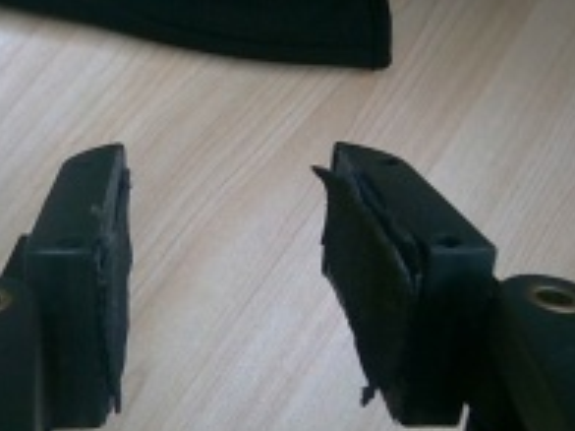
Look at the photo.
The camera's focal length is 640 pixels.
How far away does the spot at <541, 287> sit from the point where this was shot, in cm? 8.2 cm.
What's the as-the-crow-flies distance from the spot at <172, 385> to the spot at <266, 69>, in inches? 4.4 in.
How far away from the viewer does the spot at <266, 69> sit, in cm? 22.7 cm.
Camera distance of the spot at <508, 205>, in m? 0.250 m.
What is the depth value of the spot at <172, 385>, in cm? 18.8 cm.
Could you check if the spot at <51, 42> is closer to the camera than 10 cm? Nope.
